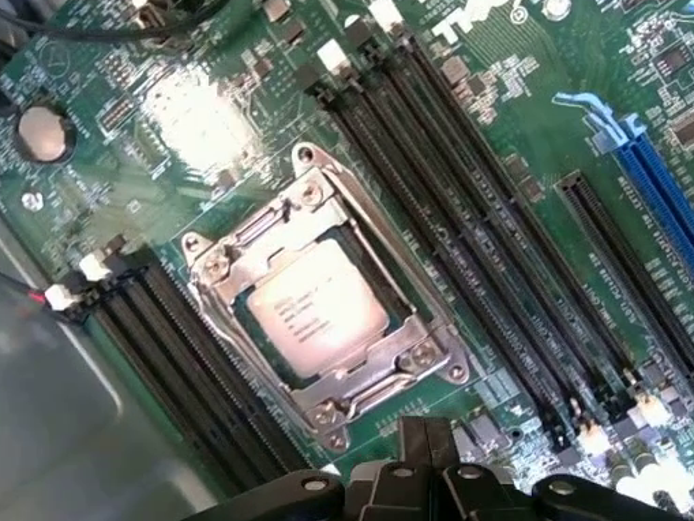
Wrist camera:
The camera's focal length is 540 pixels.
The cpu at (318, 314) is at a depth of 19.5 cm.
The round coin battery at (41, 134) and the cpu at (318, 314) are 12.7 cm apart.
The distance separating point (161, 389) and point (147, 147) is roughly 9.6 cm.
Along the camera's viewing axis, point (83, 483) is 19.0 cm out.
